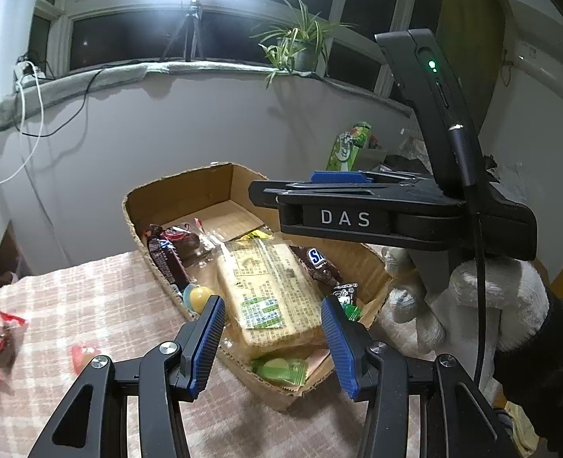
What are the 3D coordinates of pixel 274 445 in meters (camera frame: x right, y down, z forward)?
(-0.003, 0.160, 0.127)

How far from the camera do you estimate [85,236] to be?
525 mm

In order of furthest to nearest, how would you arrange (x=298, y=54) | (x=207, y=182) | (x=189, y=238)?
(x=298, y=54) > (x=207, y=182) > (x=189, y=238)

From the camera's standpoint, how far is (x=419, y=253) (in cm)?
11.4

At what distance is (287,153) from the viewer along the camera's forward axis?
2.505 ft

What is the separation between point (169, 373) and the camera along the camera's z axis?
6.4cm

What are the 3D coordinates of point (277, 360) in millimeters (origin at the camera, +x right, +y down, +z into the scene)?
(-3, 103, 170)

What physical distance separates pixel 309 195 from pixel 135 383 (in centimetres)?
9.8

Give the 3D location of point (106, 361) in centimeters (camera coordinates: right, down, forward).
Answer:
(-6.1, 4.6, 5.9)

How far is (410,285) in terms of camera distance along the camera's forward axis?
128 mm

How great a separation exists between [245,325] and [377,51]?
2.116m

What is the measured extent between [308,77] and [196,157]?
0.404 m

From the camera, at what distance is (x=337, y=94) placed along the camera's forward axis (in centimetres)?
70.9

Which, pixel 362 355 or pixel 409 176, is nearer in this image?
pixel 362 355

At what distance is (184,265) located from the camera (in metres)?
0.238

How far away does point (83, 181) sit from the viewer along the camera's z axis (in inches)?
17.66

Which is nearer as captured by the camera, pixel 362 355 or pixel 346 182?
pixel 362 355

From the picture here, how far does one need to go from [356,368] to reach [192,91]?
61.3cm

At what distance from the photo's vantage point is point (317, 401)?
0.163 metres

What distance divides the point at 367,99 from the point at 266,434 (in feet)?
3.204

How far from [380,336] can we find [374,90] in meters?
2.126

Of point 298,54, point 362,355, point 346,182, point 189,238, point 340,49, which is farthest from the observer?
point 340,49

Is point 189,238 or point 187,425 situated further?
point 189,238
